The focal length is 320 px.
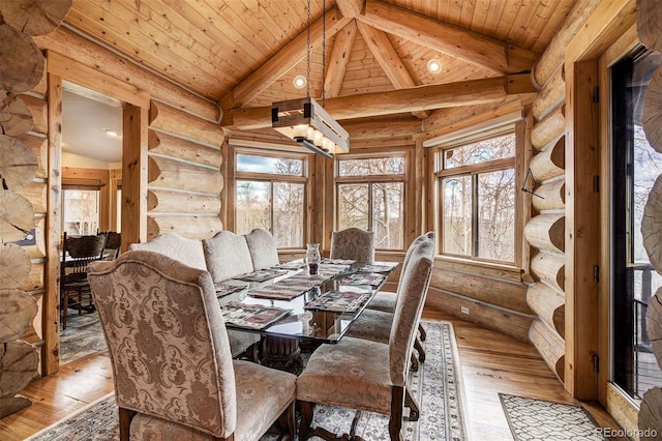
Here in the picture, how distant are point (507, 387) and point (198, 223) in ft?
12.5

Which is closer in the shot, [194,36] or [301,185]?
[194,36]

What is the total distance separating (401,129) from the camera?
4977 millimetres

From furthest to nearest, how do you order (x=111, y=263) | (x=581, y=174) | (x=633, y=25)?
(x=581, y=174)
(x=633, y=25)
(x=111, y=263)

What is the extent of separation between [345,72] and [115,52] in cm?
291

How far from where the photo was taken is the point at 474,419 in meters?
2.06

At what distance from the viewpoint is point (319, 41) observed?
408cm

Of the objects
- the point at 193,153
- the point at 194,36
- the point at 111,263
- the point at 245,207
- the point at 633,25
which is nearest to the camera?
the point at 111,263

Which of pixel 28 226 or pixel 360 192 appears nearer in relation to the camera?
pixel 28 226

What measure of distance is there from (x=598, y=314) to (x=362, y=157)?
12.2ft

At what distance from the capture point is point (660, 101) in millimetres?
1169

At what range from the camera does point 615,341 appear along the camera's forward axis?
211 cm

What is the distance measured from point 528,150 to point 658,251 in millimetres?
2600

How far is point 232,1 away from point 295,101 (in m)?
1.80

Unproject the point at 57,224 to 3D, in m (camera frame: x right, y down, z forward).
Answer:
(-2.30, 0.03, 2.67)

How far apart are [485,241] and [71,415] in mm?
4332

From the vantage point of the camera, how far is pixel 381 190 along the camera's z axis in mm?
5207

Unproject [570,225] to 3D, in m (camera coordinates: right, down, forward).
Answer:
(1.76, 0.03, 2.34)

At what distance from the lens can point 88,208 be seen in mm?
7348

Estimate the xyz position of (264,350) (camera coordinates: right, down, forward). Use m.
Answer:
(-0.47, 0.91, 2.24)

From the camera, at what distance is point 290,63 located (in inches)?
163

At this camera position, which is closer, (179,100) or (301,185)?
(179,100)

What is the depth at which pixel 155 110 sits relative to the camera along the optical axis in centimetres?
359
